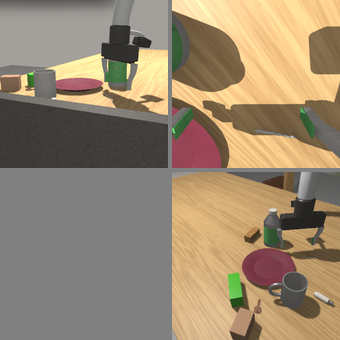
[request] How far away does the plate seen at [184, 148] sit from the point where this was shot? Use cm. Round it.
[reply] 19cm.
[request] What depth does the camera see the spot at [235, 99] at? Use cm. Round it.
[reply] 16cm.
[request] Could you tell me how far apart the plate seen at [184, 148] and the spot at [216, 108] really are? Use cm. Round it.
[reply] 8cm.
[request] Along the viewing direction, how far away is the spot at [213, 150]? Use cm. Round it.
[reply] 17cm.
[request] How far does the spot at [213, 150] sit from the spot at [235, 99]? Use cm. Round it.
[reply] 7cm.
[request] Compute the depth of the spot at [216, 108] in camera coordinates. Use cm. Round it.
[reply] 17cm.
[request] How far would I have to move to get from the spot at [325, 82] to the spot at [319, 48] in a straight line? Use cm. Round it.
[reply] 4cm.
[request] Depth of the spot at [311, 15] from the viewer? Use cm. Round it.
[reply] 13cm.
